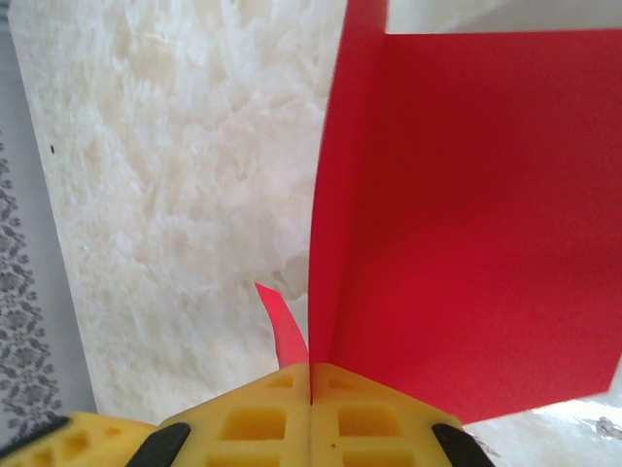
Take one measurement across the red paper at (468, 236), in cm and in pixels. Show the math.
Physical span ≈ 15.4 cm
Endpoints: (460, 416), (479, 34)
Span in pixels = √((479 − 460)² + (416 − 34)²) = 382 px
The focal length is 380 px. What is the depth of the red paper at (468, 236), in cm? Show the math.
Distance from the camera = focal length × physical span / span in pixels = 380 × 15.4 / 382 = 15.3 cm
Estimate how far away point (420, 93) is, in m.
0.15
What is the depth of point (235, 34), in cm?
23.4
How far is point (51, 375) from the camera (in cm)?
58.5
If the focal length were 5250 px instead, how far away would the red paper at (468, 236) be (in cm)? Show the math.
Distance from the camera = focal length × physical span / span in pixels = 5250 × 15.4 / 382 = 211.6 cm
